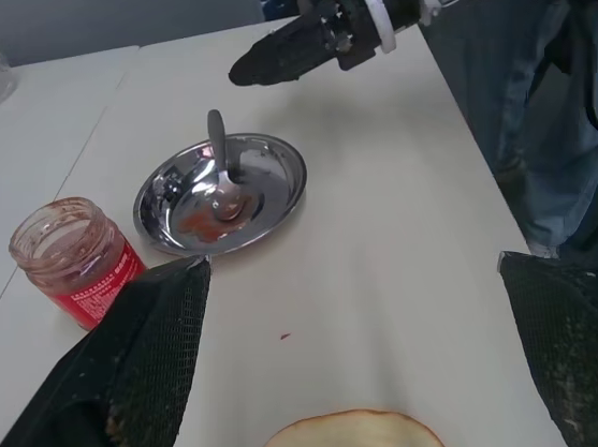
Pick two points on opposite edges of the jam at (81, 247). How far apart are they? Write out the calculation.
Physical size ≈ 5.6 cm
Endpoints: (43, 291), (108, 218)
Size in the image = √((108 - 43)² + (291 - 218)²) = 98 px
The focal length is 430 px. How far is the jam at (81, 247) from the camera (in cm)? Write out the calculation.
Depth = focal length · physical size / size in the image = 430 · 5.6 / 98 = 24.6 cm
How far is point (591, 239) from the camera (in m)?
1.040
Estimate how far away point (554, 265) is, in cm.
8.1
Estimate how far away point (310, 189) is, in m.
0.358
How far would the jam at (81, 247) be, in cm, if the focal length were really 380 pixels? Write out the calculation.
Depth = focal length · physical size / size in the image = 380 · 5.6 / 98 = 21.7 cm
